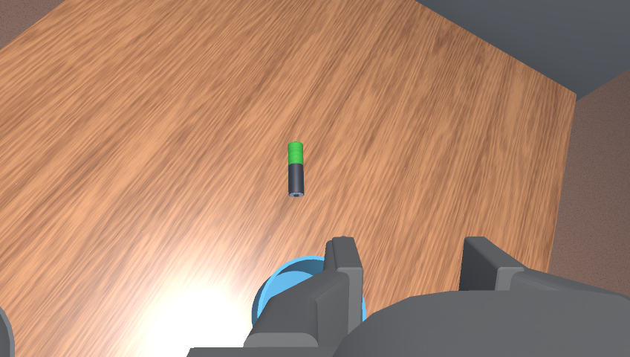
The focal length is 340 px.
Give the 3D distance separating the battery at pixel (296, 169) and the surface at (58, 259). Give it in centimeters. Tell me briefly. The Euclidean distance from the battery at pixel (296, 169) to the surface at (58, 259) measures 25.0 centimeters.
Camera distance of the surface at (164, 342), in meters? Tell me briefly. Seen from the camera, the surface at (164, 342) lies at a depth of 0.319 meters.
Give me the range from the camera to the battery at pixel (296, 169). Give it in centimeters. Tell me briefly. The z-distance from the camera to the battery at pixel (296, 169) is 39.4 centimeters.
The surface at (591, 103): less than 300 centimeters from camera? yes
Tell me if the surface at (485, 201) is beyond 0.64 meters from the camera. no
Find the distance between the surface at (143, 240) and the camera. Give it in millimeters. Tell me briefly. The range from the camera to the surface at (143, 240) is 347 millimeters.
